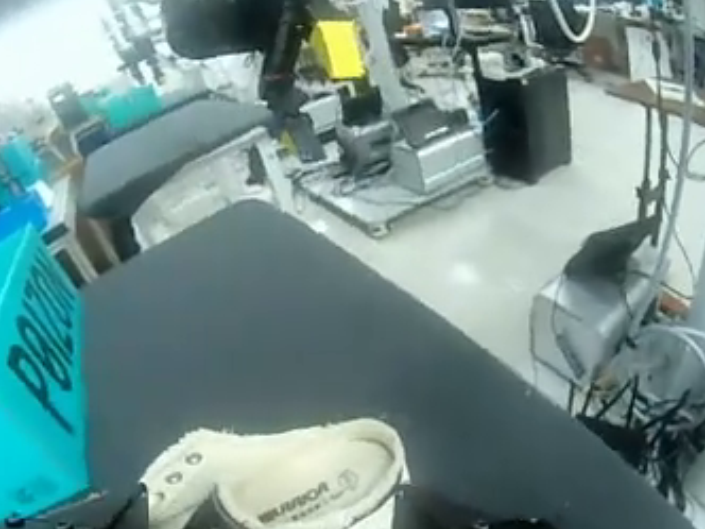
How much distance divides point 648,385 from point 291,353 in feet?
3.01

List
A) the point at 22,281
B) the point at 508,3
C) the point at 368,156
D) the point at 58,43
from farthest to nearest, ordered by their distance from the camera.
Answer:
the point at 58,43
the point at 368,156
the point at 508,3
the point at 22,281

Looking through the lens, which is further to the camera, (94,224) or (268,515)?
(94,224)

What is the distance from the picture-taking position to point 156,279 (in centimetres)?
60.8

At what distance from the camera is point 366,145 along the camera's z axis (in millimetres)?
2300

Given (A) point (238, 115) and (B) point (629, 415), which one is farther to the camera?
(A) point (238, 115)

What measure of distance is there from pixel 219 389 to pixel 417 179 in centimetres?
172.0

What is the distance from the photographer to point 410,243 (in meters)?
1.86

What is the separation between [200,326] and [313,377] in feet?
0.56

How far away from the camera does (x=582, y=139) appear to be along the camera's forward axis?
2.45 meters

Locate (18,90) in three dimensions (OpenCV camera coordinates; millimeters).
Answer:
(-2818, -1707, 2960)

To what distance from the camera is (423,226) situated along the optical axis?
1.95 metres

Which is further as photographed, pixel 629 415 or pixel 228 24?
pixel 629 415

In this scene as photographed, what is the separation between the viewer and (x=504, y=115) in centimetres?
198.7

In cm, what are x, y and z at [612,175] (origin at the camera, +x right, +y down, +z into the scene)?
(139.0, -50.8, 206.4)

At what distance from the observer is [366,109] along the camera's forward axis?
248.3cm

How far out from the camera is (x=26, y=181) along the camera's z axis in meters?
1.48

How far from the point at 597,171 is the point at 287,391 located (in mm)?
2303

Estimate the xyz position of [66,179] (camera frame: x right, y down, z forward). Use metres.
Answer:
(-1.231, -0.423, 1.677)

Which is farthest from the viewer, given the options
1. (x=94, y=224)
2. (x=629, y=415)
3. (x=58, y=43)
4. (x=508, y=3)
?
(x=58, y=43)

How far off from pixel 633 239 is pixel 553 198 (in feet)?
3.46

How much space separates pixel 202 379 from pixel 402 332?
199 mm

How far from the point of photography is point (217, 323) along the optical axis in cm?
48.5
